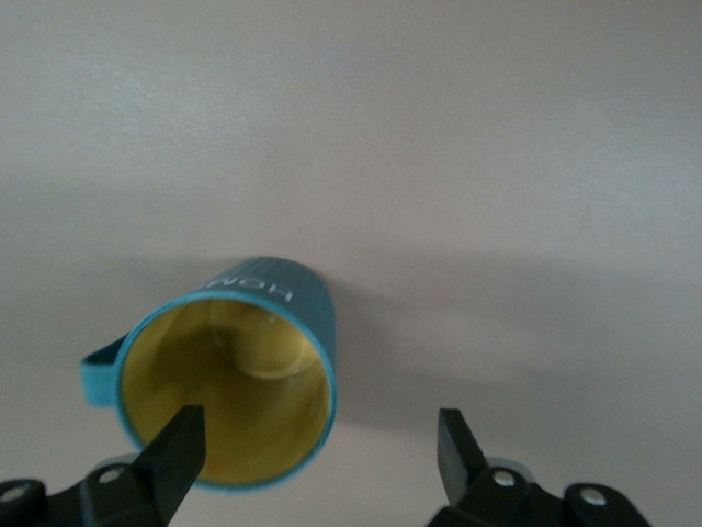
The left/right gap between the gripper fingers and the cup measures 5.4 centimeters left.
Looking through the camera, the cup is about 25.3 centimeters away.
